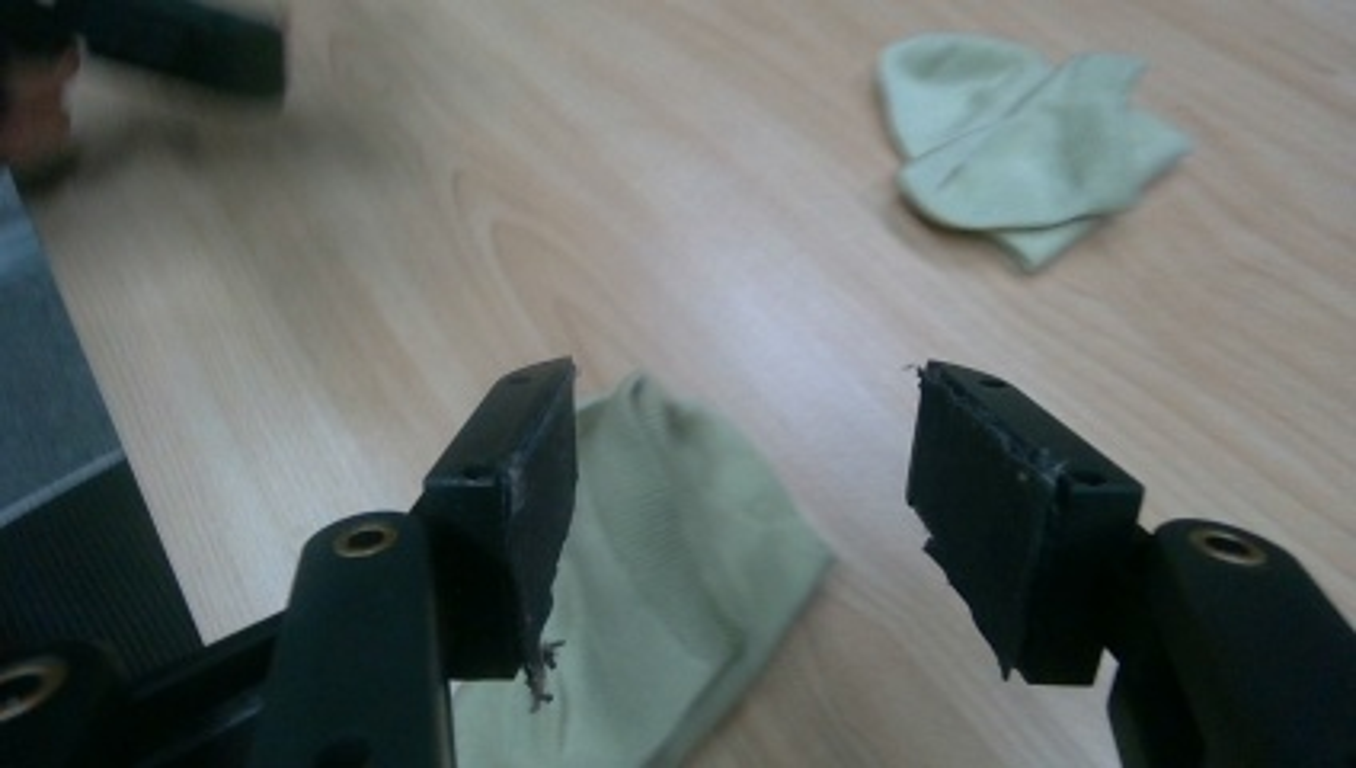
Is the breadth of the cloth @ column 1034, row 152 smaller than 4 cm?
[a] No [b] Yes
[a]
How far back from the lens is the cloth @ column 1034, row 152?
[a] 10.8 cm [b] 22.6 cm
[b]
